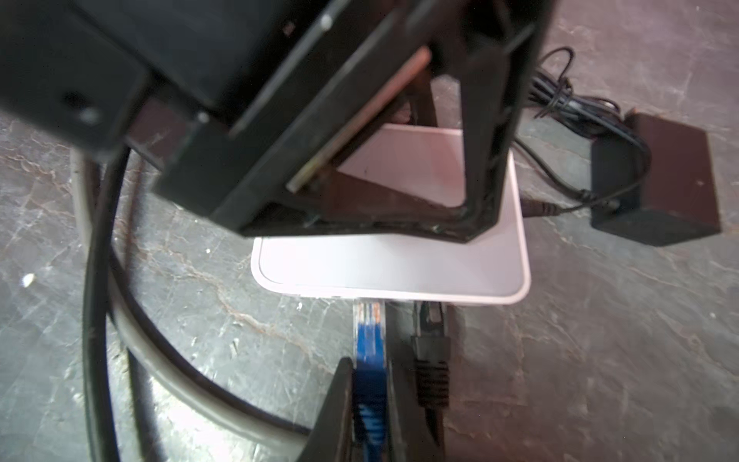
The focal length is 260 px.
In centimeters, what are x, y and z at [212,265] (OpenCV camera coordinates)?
(-6.6, 1.7, 11.3)

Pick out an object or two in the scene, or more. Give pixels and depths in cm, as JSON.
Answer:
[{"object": "blue plug", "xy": [370, 348], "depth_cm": 8.8}, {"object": "black plug", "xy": [431, 351], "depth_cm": 10.1}, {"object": "white switch", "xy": [392, 263], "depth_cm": 9.5}]

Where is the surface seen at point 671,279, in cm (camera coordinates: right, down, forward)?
(14.7, 2.5, 12.5)

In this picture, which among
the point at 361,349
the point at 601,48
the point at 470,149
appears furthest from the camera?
the point at 601,48

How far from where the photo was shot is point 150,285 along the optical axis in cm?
10.9

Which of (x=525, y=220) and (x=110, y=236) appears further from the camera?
(x=525, y=220)

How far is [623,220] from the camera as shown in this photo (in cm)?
11.6

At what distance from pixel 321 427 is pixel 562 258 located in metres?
0.126

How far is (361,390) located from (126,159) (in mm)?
137

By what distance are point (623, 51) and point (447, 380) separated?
0.224 meters

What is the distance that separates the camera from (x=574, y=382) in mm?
108

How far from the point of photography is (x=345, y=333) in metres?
0.108

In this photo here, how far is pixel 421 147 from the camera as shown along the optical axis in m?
0.110

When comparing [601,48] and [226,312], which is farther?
[601,48]

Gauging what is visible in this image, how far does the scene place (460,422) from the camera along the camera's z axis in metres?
0.101

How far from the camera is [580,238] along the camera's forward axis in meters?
0.128

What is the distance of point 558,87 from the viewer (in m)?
0.140

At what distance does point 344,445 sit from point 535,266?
0.360 ft
